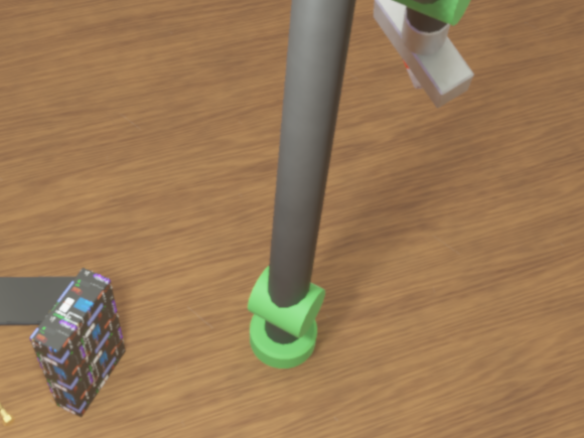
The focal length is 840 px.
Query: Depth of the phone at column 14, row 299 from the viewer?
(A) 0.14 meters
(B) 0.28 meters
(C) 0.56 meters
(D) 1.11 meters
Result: D
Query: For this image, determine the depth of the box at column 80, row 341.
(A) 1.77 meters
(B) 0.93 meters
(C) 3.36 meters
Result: B
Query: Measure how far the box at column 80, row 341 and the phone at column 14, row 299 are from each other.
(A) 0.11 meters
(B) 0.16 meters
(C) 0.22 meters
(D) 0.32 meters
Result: C
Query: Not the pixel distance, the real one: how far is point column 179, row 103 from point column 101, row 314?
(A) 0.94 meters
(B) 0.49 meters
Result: B
